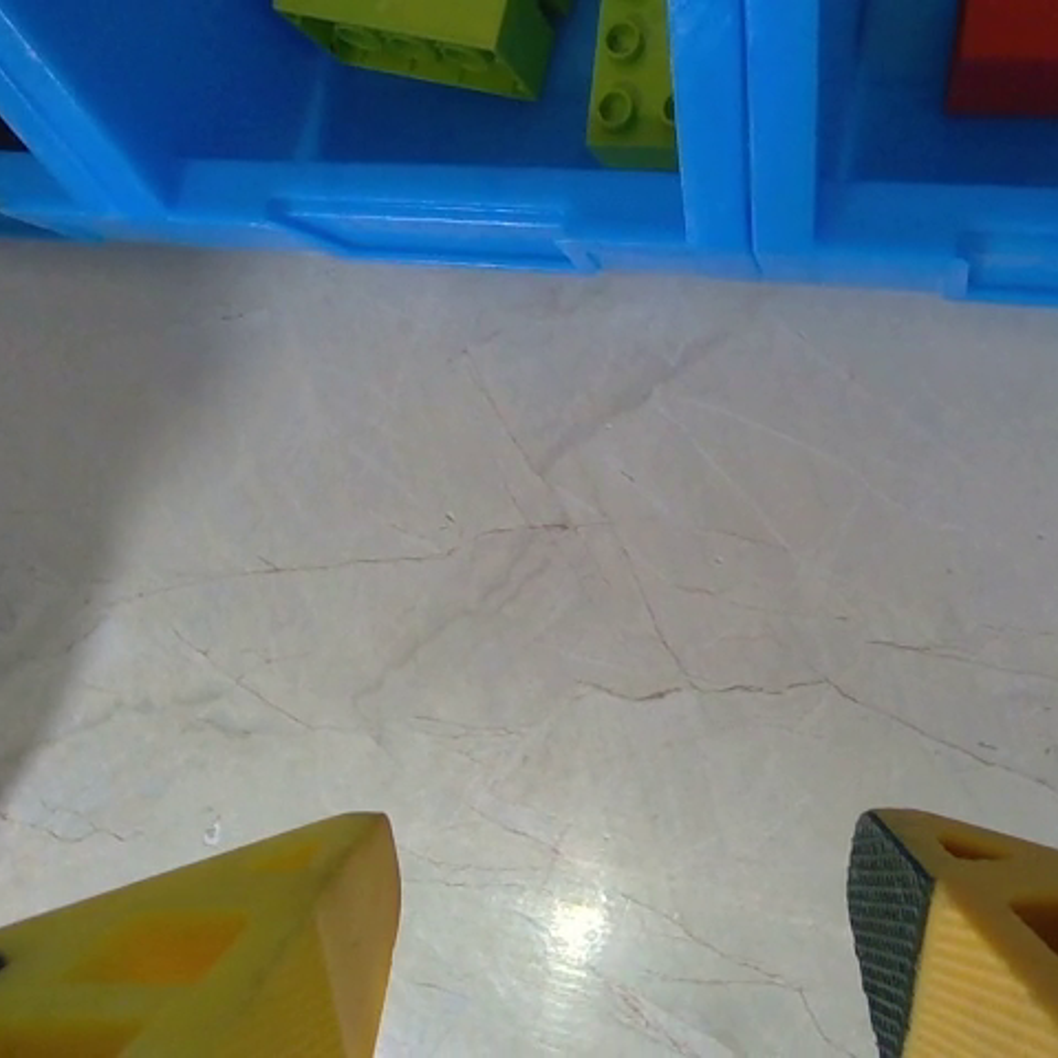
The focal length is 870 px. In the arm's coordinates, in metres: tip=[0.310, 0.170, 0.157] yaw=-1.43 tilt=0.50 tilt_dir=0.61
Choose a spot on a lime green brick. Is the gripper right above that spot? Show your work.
Lime green brick: at (633, 104)
Going straight down, the gripper lands at: (750, 652)
Error right in the image ≈ -0.023 m
Error up in the image ≈ 0.136 m
Image right, in the arm's axes = (cos(yaw), sin(yaw)) = (cos(-1.43), sin(-1.43)) = (0.140, -0.990)
Image up, in the arm's axes = (-sin(yaw), cos(yaw)) = (0.990, 0.140)
Move = error right × image right + error up × image up = -0.023 × (0.140, -0.990) + 0.136 × (0.990, 0.140) = (0.131, 0.042) m
Goal = tip + move = (0.310, 0.170) + (0.131, 0.042) = (0.441, 0.212) m
Length of the move = √(0.131² + 0.042²) = 0.138 m
Lined up (within 0.02 m)? 0.138 ≥ 0.02, so no
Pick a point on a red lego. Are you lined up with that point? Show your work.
Red lego: at (1030, 56)
Going straight down, the gripper lands at: (750, 652)
Error right in the image ≈ 0.062 m
Error up in the image ≈ 0.131 m
Image right, in the arm's axes = (cos(yaw), sin(yaw)) = (cos(-1.43), sin(-1.43)) = (0.140, -0.990)
Image up, in the arm's axes = (-sin(yaw), cos(yaw)) = (0.990, 0.140)
Move = error right × image right + error up × image up = 0.062 × (0.140, -0.990) + 0.131 × (0.990, 0.140) = (0.138, -0.043) m
Goal = tip + move = (0.310, 0.170) + (0.138, -0.043) = (0.448, 0.127) m
Length of the move = √(0.138² + (-0.043)²) = 0.145 m
Lined up (within 0.02 m)? 0.145 ≥ 0.02, so no
